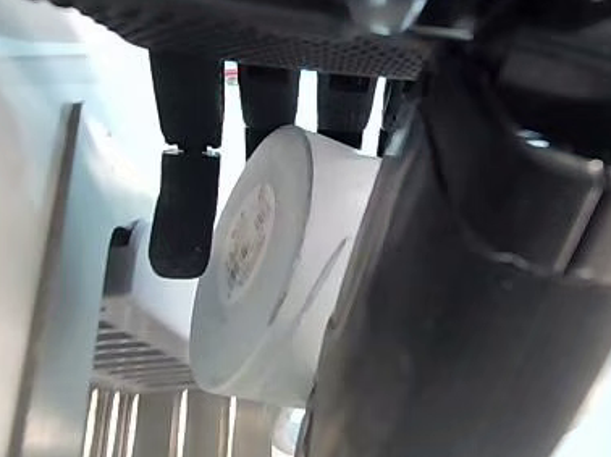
Camera distance of point (275, 325)?

9.6 cm

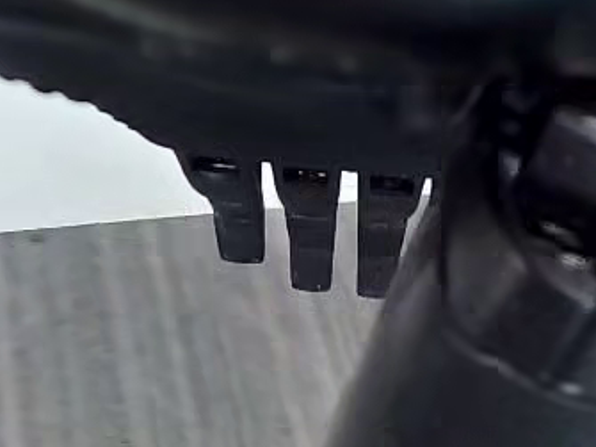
Camera distance of point (193, 65)?

6.2 cm

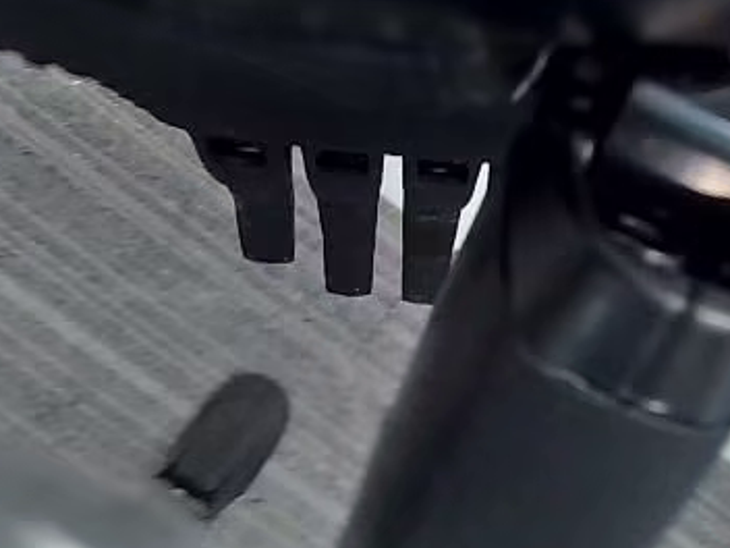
Camera distance of point (63, 55)?

6.8 cm

